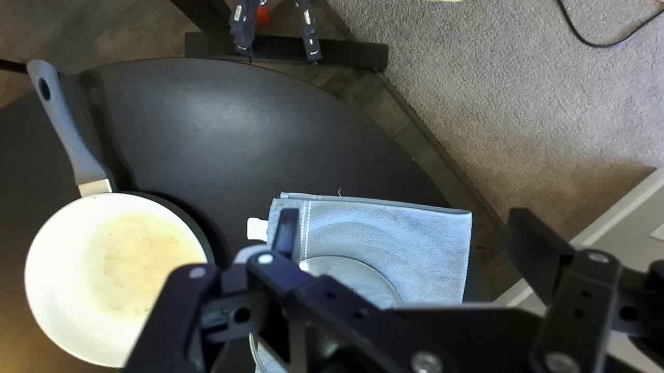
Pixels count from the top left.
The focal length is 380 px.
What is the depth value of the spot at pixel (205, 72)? Measured from the camera, the spot at pixel (205, 72) is 60.5 cm away.
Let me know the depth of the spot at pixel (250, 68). In camera coordinates, the spot at pixel (250, 68) has a depth of 60.7 cm.
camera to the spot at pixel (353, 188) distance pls Relative to the camera, the spot at pixel (353, 188) sits at a depth of 63.3 cm.
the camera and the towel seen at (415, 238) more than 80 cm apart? No.
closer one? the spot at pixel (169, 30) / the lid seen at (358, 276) Comparing how far the spot at pixel (169, 30) and the lid seen at (358, 276) are from the camera, the nearer is the lid seen at (358, 276).
